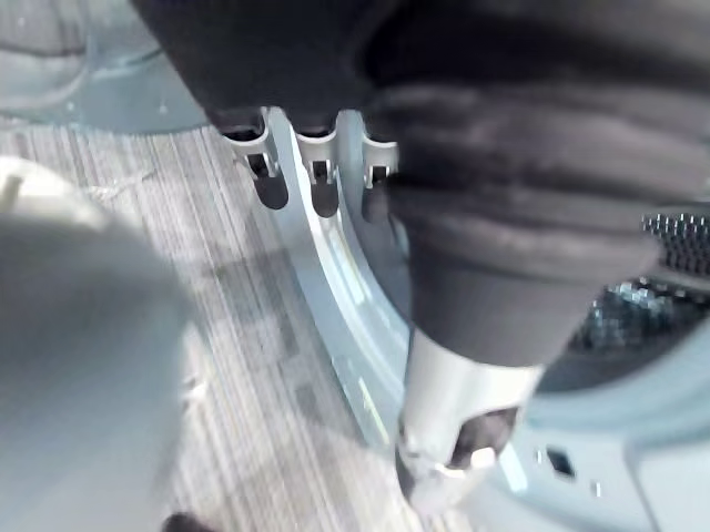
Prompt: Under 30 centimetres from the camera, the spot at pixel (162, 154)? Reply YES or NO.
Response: NO

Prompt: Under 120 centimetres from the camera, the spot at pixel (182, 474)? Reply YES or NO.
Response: YES

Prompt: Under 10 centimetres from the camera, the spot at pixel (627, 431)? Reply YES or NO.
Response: NO

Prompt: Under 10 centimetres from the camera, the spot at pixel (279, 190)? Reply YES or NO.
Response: NO

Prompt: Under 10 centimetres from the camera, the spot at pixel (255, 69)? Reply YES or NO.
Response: YES

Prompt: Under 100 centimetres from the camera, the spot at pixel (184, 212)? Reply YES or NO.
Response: YES

